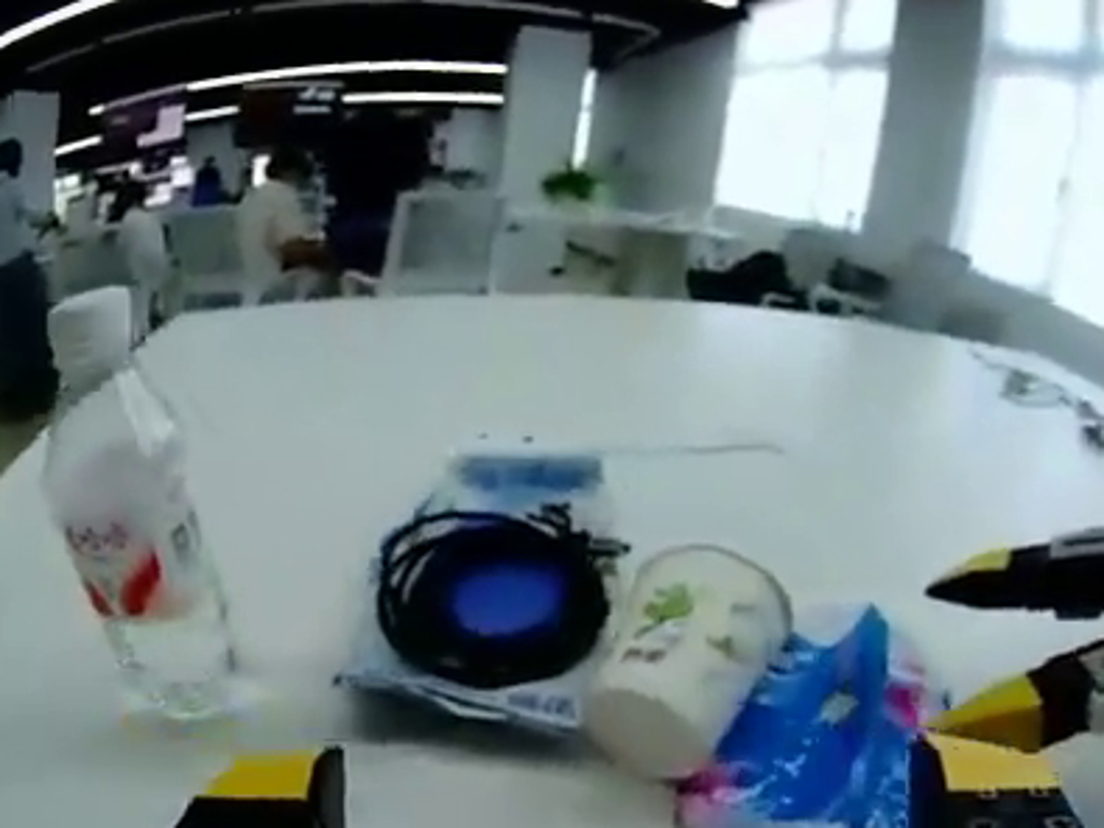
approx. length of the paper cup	4in.
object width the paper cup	2in.
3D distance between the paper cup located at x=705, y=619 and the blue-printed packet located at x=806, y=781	3in.
